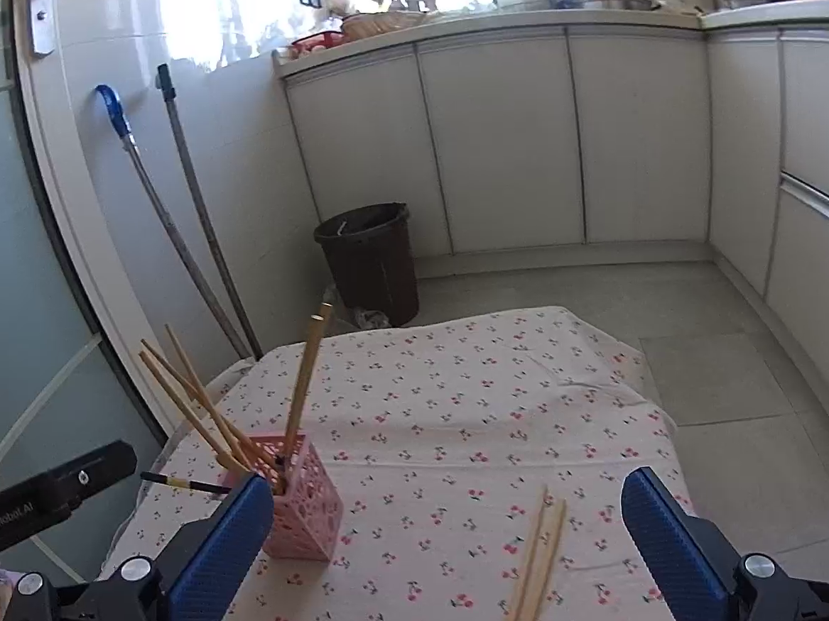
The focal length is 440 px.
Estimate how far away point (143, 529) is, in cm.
39.6
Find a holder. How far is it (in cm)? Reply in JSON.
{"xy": [303, 512], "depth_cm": 32.4}
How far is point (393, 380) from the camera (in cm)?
54.4
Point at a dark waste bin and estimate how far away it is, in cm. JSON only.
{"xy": [371, 263], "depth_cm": 105.2}
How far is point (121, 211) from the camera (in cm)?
54.6
